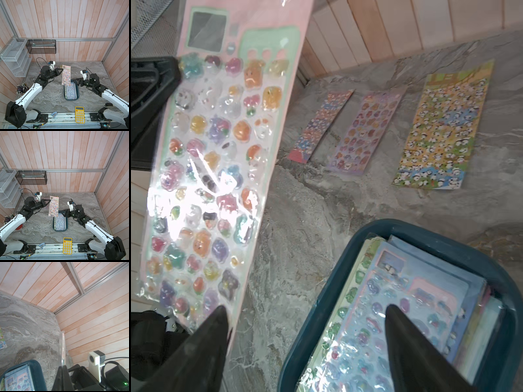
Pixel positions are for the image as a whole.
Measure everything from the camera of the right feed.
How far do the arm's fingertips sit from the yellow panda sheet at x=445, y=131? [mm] 357
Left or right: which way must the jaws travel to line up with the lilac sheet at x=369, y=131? right
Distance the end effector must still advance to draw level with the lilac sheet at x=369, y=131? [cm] 40.0
